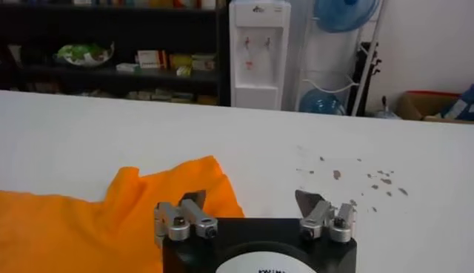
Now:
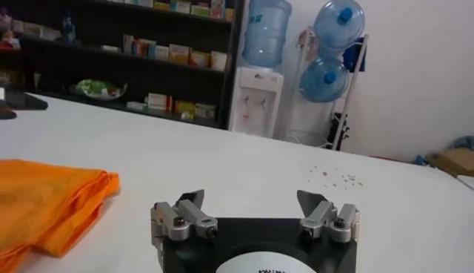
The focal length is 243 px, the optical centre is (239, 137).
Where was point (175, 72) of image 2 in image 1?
[162, 20]
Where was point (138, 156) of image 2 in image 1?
[16, 187]
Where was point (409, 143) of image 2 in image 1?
[461, 69]
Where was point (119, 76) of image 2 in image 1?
[102, 34]
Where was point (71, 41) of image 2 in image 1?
[36, 0]
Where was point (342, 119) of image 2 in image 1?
[371, 49]
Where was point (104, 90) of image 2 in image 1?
[86, 55]
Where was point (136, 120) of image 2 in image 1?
[58, 108]
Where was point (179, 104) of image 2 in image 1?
[174, 59]
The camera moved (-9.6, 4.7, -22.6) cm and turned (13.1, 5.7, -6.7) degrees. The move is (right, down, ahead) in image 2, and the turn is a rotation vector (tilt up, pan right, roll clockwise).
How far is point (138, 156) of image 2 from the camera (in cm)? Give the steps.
Same point in image 1: (16, 187)
Lens distortion: small
With the camera's turn undone = (16, 187) rotated by (-13.1, -5.7, 6.7) degrees = (-61, 224)
Parallax in x = -61 - 138 = -199 px
Pixels from centre = -61 - 239 = -300 px
Depth = (focal length * move right - pixels from centre * move ahead) / parallax = (243 * (-9.6) - (-300) * (-22.6)) / (-199) = (-2332.8 - 6780) / (-199) = -9112.8 / (-199) = 45.8 cm
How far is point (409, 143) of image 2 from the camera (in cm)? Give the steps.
Same point in image 1: (461, 69)
Lens distortion: small
With the camera's turn undone = (461, 69) rotated by (-13.1, -5.7, 6.7) degrees = (418, 151)
Parallax in x = 418 - 409 = 9 px, too small to triangulate
Depth ≈ 193.2 cm
